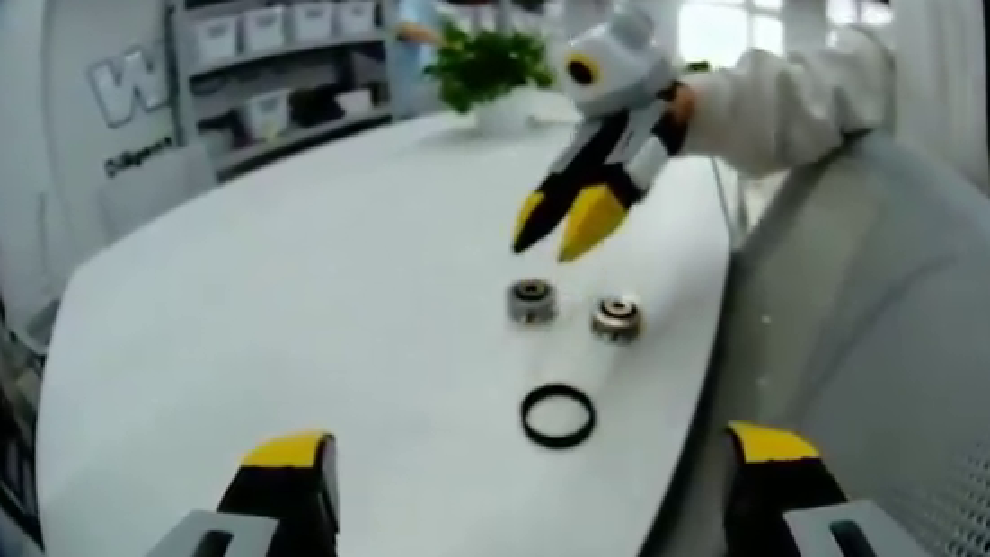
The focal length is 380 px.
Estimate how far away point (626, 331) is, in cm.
27.4
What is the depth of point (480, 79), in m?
0.865
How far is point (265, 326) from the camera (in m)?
0.305
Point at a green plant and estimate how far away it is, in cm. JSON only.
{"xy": [480, 67], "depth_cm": 84.7}
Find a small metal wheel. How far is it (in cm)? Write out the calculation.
Location: (532, 300)
Endpoints: (507, 301), (556, 301)
Span in pixels = 556 - 507 = 49 px
True span ~ 3.9 cm
Distance from the camera = focal length * true span / span in pixels = 380 * 3.9 / 49 = 30.2 cm
